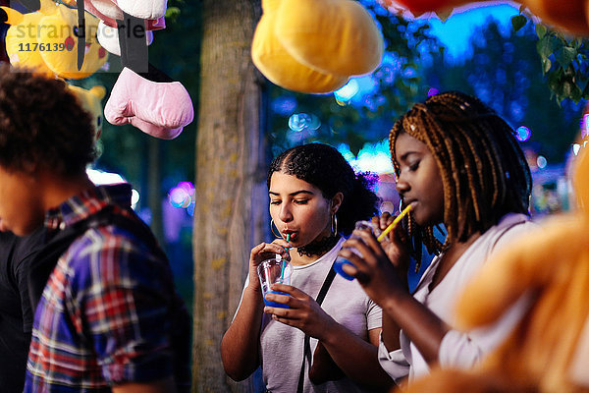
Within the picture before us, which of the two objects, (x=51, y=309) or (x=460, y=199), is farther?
(x=460, y=199)

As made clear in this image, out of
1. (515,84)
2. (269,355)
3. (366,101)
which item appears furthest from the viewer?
(515,84)

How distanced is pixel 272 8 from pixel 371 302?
1.27 m

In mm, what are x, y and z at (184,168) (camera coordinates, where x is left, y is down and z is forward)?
(3270, -828, 16531)

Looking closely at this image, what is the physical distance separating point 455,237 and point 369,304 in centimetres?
72

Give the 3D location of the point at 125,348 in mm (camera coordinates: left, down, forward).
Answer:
(394, 353, 1298)

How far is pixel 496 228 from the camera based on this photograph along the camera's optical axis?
1649 mm

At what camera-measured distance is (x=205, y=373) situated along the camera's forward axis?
3859 mm

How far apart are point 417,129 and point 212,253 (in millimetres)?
2429

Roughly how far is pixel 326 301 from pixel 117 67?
1829 millimetres

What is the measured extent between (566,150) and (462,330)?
24916mm

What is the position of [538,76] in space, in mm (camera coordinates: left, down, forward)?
(-11006, -5426, 25188)

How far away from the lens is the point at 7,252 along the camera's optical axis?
6.85 feet

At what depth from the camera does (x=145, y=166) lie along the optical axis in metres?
13.8

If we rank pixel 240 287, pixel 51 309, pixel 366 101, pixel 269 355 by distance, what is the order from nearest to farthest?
pixel 51 309 → pixel 269 355 → pixel 240 287 → pixel 366 101

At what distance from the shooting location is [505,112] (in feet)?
85.7

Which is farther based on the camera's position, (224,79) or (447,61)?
(447,61)

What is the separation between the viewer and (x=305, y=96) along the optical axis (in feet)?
23.9

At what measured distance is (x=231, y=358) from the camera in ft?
8.25

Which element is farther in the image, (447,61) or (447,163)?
(447,61)

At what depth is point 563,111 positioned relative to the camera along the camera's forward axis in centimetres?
2302

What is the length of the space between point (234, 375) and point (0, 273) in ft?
3.57

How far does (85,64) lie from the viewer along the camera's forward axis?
2.97 m
